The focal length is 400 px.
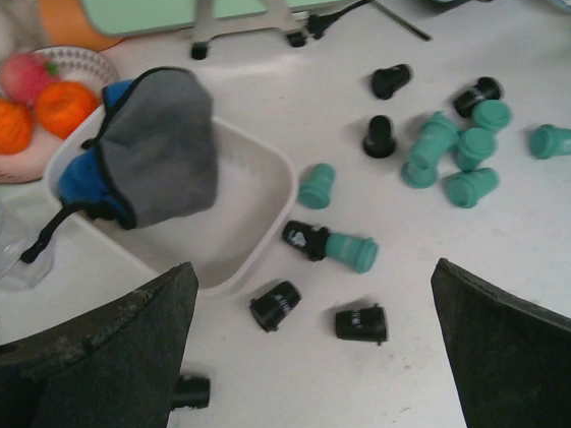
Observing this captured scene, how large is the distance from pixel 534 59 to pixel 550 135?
139 millimetres

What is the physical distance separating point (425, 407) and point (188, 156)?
327 mm

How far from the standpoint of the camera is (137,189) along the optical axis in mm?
390

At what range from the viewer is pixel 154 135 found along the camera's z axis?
0.42 meters

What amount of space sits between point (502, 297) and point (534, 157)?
15.48 inches

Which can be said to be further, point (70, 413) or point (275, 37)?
point (275, 37)

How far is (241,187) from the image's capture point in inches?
17.37

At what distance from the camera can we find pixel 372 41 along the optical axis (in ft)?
1.68

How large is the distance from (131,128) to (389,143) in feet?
0.89

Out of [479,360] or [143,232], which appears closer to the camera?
[479,360]

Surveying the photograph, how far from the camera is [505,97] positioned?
457 mm

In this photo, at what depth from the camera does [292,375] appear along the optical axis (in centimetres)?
35.7

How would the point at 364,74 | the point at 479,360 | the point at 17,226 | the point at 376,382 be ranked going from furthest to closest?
the point at 364,74 → the point at 17,226 → the point at 376,382 → the point at 479,360

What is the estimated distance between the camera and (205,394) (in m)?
0.34

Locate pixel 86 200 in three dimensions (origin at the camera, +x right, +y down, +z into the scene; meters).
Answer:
(-0.196, -0.013, 0.390)

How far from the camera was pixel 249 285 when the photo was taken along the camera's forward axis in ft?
1.30

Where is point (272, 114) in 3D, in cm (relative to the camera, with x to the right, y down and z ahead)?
(-1.6, -12.0, 48.0)

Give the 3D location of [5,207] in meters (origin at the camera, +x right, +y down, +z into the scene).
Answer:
(-0.260, -0.006, 0.367)

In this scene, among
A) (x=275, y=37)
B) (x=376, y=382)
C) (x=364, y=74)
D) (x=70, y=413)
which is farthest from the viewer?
(x=275, y=37)

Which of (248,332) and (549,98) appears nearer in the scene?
(248,332)

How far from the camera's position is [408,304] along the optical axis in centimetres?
37.2

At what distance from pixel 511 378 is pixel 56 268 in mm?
449

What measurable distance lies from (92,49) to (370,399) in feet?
1.77
